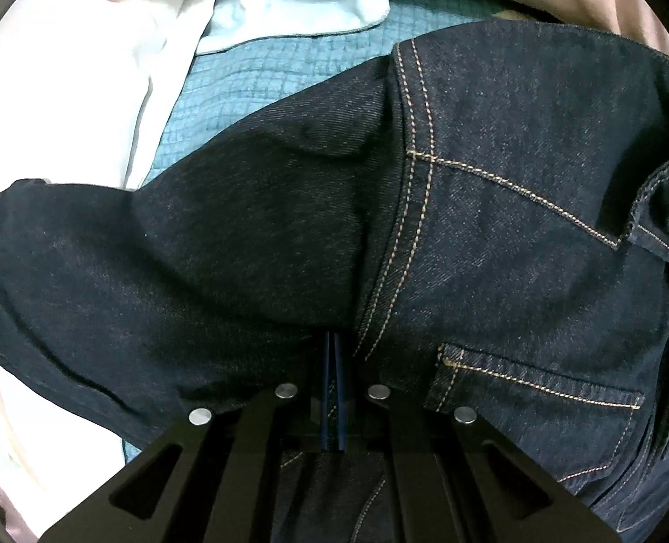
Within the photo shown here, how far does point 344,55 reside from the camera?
0.391 feet

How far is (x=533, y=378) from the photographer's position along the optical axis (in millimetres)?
96

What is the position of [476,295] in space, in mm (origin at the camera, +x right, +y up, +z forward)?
(61, -10, 107)

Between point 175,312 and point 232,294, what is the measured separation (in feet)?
0.11

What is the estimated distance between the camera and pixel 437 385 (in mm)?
109

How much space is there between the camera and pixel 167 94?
14.7cm

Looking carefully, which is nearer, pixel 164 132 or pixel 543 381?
pixel 543 381

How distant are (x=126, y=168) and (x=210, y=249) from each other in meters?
0.12

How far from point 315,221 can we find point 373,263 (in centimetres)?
3.1

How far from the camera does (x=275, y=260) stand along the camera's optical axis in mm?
120

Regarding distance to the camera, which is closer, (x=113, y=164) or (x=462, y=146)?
(x=462, y=146)

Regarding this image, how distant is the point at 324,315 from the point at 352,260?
27mm

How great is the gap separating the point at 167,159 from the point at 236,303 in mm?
116

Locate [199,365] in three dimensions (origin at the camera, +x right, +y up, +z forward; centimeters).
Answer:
(-6.8, -4.8, 12.1)

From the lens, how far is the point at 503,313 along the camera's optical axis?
0.10 m

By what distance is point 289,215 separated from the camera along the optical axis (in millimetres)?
118

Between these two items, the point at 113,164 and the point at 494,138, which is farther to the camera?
the point at 113,164

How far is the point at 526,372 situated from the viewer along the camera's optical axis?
9.7cm

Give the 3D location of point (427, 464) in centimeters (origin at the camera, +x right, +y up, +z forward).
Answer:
(2.2, -4.5, 5.0)

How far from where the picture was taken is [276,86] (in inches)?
5.08

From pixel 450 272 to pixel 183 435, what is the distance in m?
0.11
